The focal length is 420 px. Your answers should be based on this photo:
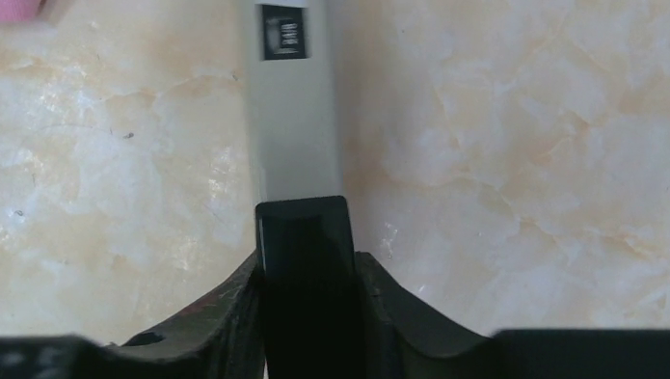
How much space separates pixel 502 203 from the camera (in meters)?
0.169

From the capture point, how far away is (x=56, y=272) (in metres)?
0.165

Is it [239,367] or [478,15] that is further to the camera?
[478,15]

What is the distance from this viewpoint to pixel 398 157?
16.4 cm

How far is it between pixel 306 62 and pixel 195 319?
74 mm

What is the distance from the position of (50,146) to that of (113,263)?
0.168ft

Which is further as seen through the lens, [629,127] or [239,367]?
[629,127]

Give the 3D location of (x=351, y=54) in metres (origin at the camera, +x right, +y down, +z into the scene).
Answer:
(0.006, -0.050, 0.158)

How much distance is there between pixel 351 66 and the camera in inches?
6.23

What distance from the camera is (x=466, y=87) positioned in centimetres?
16.1

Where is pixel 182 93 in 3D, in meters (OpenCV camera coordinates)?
(-0.057, -0.036, 0.157)

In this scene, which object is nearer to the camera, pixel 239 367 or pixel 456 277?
pixel 239 367

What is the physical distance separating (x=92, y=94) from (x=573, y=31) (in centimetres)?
18.4

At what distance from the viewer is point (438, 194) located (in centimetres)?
16.7

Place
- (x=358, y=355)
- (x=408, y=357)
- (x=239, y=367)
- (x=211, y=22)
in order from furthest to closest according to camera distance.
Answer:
(x=211, y=22) → (x=358, y=355) → (x=239, y=367) → (x=408, y=357)

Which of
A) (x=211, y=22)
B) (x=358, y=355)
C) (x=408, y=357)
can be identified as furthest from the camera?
(x=211, y=22)

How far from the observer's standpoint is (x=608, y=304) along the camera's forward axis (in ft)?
0.582

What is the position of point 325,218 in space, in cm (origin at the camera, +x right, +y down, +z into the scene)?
(-0.3, 0.8, 11.1)

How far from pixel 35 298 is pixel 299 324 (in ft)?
0.415

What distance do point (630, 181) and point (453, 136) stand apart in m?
0.076

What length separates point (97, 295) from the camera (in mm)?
167

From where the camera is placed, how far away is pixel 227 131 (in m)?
0.160
